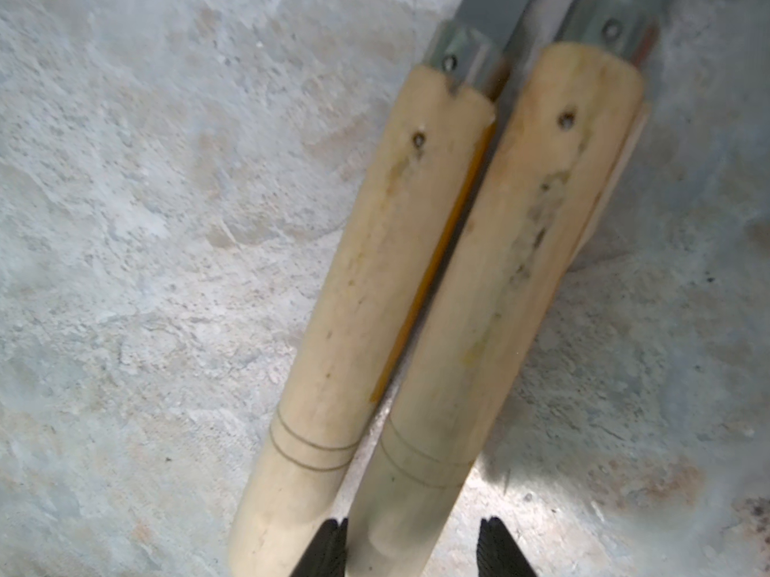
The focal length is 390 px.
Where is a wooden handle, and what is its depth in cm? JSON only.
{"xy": [549, 172], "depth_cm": 7.0}
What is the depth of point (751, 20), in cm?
7.4
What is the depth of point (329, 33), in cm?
9.1
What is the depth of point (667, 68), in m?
0.08
